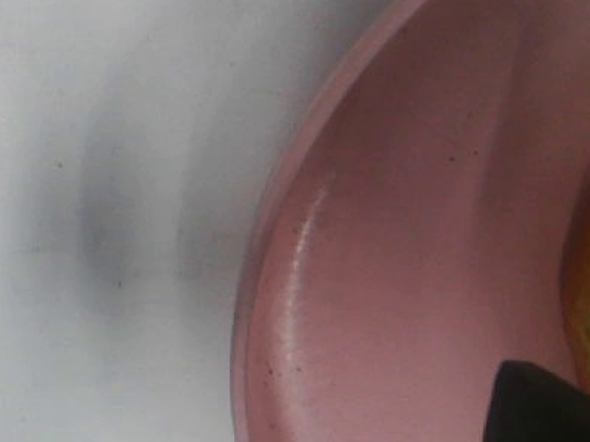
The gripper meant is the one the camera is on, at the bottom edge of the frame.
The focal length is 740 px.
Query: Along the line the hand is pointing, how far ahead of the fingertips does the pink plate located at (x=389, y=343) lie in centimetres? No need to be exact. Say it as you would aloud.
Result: six centimetres
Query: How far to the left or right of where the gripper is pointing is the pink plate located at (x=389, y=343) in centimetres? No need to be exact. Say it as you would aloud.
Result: right by five centimetres
